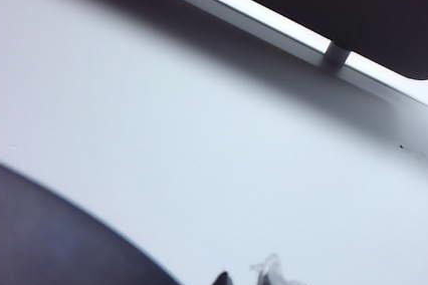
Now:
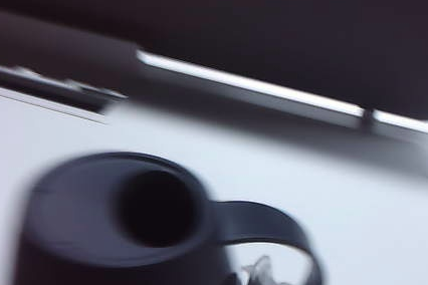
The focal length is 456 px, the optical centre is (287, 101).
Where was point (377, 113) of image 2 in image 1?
[350, 56]
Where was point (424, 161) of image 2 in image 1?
[400, 127]
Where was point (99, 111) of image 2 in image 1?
out of view
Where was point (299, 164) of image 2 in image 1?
[235, 92]
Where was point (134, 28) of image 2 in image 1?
out of view
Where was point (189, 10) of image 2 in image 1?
out of view
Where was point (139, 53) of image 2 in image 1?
out of view
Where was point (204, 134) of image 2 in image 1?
[101, 19]
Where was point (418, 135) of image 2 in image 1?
[392, 93]
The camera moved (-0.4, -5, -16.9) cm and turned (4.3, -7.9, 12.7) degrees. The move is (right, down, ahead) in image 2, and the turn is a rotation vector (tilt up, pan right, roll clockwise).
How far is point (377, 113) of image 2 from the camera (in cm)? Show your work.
In image 1: (350, 56)
Lens distortion: small
With the camera's turn undone = (350, 56) rotated by (-4.3, 7.9, -12.7) degrees = (407, 69)
Parallax in y = 69 - 113 = -44 px
Pixels from centre = 69 - 101 = -32 px
Depth = (focal length * move down - pixels from centre * move ahead) / parallax = (456 * (-5) - (-32) * (-16.9)) / (-44) = (-2280 - 540.8) / (-44) = -2820.8 / (-44) = 64.1 cm
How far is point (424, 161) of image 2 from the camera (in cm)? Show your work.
In image 1: (400, 127)
Lens distortion: small
With the camera's turn undone = (400, 127) rotated by (-4.3, 7.9, -12.7) degrees = (477, 129)
Parallax in x = 477 - 424 = 53 px
Pixels from centre = 477 - 287 = 190 px
Depth = (focal length * move right - pixels from centre * move ahead) / parallax = (456 * (-0.4) - 190 * (-16.9)) / 53 = (-182.4 - (-3211)) / 53 = 3028.6 / 53 = 57.1 cm
